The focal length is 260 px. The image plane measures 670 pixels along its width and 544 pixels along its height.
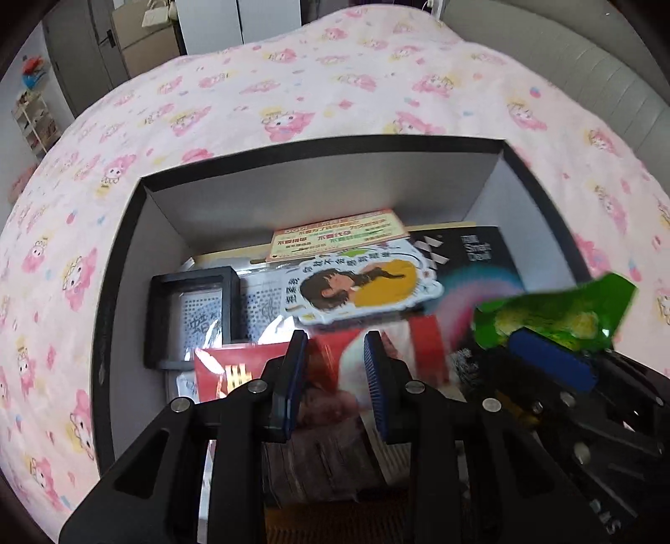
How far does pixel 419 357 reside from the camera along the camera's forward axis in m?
0.125

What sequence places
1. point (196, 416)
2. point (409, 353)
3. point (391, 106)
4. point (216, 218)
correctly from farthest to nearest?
point (391, 106) → point (216, 218) → point (409, 353) → point (196, 416)

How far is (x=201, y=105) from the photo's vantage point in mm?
380

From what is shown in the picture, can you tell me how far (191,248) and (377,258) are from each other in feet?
0.564

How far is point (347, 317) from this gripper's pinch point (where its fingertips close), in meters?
0.015

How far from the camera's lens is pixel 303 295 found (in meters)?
0.155

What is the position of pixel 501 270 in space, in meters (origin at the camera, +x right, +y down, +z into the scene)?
(0.138, -0.002, 0.179)

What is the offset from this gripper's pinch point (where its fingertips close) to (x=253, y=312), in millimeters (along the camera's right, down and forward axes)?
(-53, -8, 36)

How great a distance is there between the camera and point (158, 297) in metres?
0.155

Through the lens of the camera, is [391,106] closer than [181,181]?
No

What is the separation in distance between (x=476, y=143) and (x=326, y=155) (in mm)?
120

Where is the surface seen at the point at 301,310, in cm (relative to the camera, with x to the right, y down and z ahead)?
(-1.8, 2.2, 14.7)

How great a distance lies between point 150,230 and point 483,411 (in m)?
0.221

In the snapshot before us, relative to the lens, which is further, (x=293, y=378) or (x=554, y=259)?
(x=554, y=259)

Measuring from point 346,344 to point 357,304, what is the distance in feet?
0.082

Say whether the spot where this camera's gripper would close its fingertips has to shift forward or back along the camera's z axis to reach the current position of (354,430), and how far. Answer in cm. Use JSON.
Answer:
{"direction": "back", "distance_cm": 3.3}

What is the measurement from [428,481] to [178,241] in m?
0.238

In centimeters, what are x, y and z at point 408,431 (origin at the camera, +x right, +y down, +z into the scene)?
(2.2, 4.7, 6.3)

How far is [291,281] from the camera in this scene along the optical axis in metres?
0.167

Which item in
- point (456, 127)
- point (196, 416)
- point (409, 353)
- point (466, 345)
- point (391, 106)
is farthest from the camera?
point (391, 106)

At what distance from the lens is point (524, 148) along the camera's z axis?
0.258m

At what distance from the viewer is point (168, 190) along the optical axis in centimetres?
15.7

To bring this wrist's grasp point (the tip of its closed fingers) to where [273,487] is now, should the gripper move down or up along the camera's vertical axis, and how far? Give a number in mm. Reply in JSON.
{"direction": "down", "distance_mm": 62}

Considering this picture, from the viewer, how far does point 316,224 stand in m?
0.219

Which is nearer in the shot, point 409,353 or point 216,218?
point 409,353

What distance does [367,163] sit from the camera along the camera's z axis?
0.171 meters

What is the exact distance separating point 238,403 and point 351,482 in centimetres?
6.5
